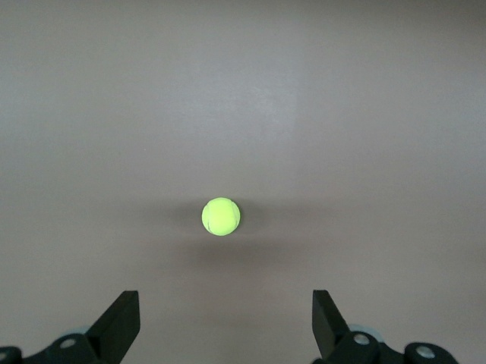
Q1. Gripper needs to go left or right to reach the ball at 222,217?
A1. left

Q2. What's the forward offset of the ball at 222,217 from the fingertips along the tool axis?
A2. 31.1 cm

